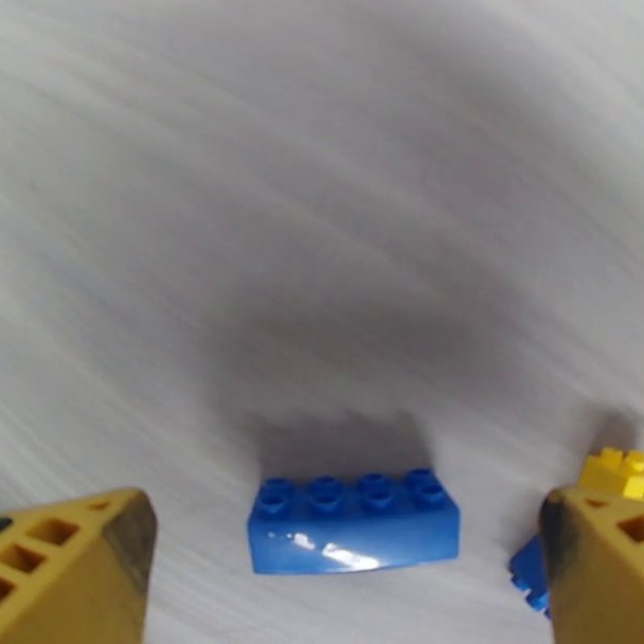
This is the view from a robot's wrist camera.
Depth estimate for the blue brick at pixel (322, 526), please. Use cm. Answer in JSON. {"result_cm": 11.5}
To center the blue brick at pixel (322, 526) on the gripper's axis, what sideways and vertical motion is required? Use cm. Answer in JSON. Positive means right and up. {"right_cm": -0.7, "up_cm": -2.3}
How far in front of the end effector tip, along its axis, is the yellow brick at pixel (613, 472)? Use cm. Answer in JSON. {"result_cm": 3.0}
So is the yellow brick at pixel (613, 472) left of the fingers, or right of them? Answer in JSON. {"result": "right"}
